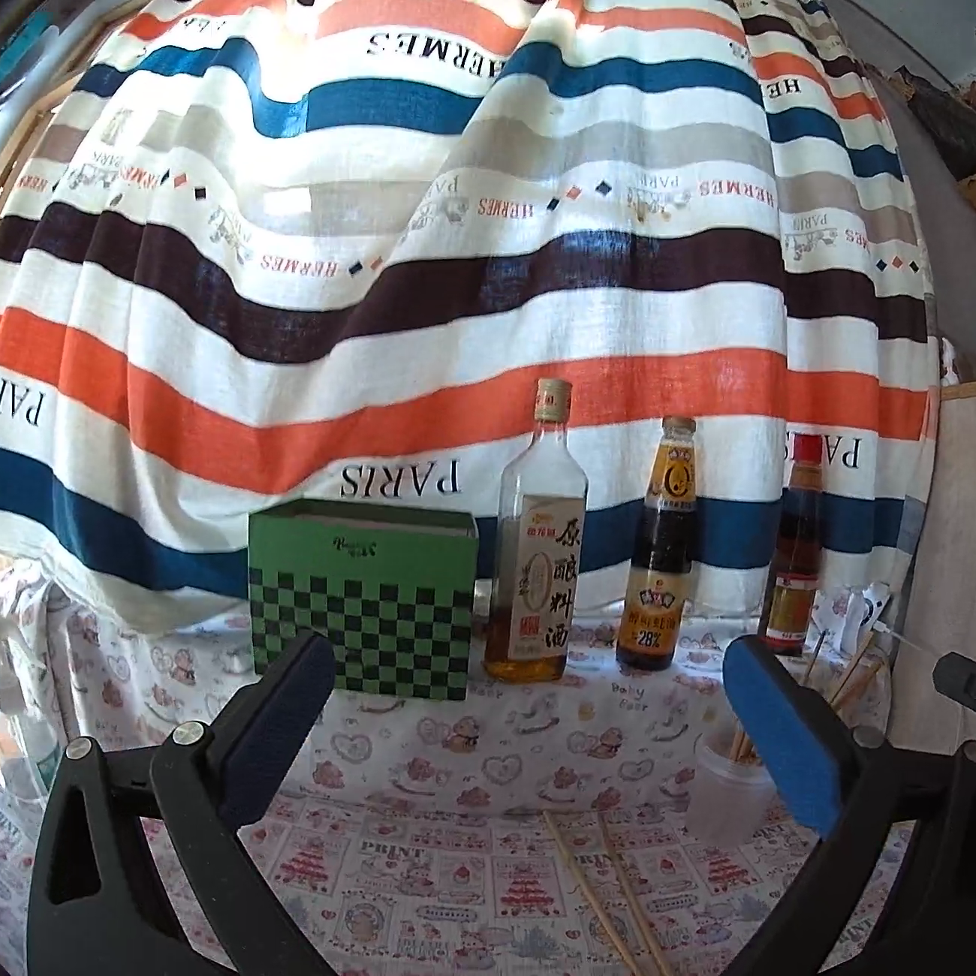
Turned upside down by a half turn, would the image show the red-capped bottle at pixel (792, 588) in its right half?
no
To avoid crossing, the arm entering from the image's left edge should take which object, the cooking wine bottle at pixel (542, 492) or the red-capped bottle at pixel (792, 588)?
the cooking wine bottle
